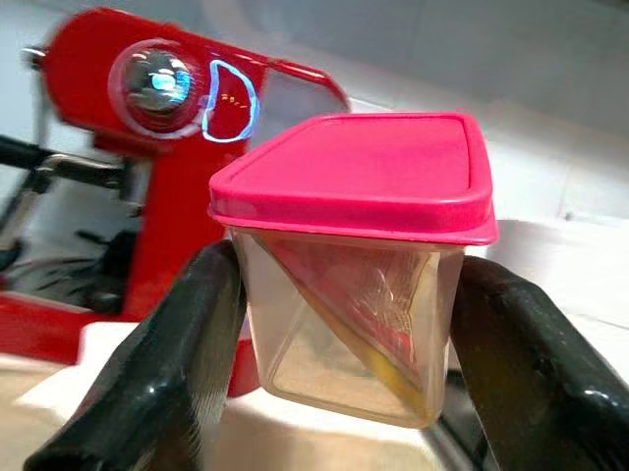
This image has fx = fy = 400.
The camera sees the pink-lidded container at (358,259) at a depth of 8.7 cm.
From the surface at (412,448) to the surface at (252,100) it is 30.4 cm.
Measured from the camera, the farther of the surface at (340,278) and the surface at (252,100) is the surface at (252,100).
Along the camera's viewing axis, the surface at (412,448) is 31.7 cm out.
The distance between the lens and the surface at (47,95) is 30.0 cm.
